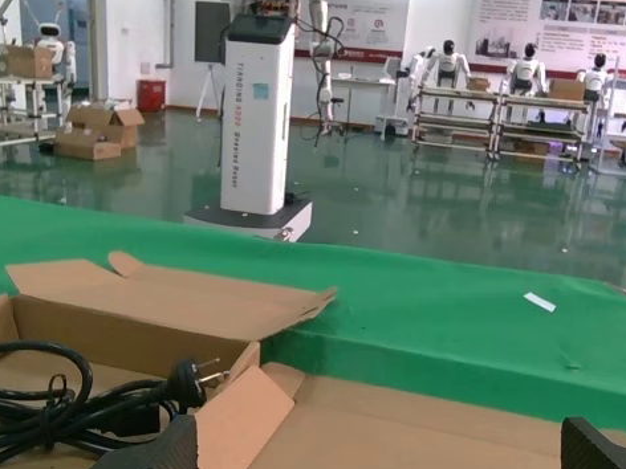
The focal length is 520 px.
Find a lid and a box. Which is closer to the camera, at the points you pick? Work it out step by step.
Lid: pixel (218, 306), depth: about 56.0 cm
Box: pixel (565, 90), depth: about 563.1 cm
Compare the depths: 56.0 < 563.1
Closer to the camera: lid
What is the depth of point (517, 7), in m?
5.952
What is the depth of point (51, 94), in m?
5.079
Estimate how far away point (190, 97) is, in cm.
686.2
